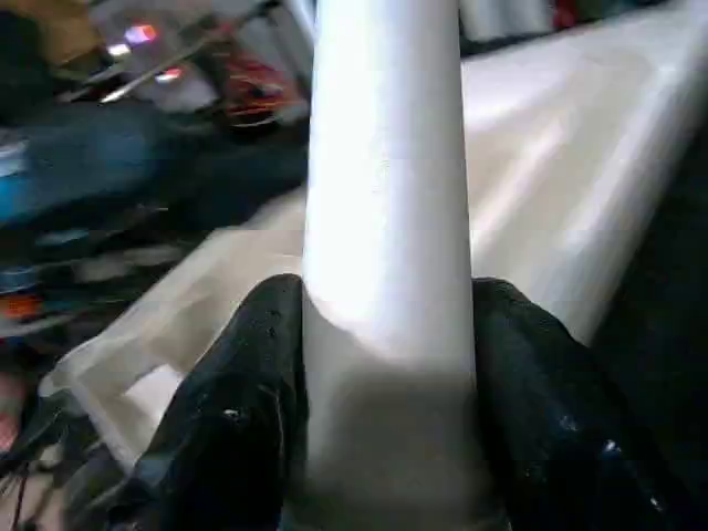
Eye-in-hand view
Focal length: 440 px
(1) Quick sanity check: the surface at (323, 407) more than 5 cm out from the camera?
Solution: yes
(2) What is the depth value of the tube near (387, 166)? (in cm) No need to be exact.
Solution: 9 cm.
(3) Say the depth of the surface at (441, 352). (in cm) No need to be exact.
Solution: Its depth is about 8 cm.
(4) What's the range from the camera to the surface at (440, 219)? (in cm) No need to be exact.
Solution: Roughly 9 cm from the viewpoint.
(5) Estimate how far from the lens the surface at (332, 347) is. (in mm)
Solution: Roughly 85 mm.
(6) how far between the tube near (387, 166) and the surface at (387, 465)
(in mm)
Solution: About 58 mm.
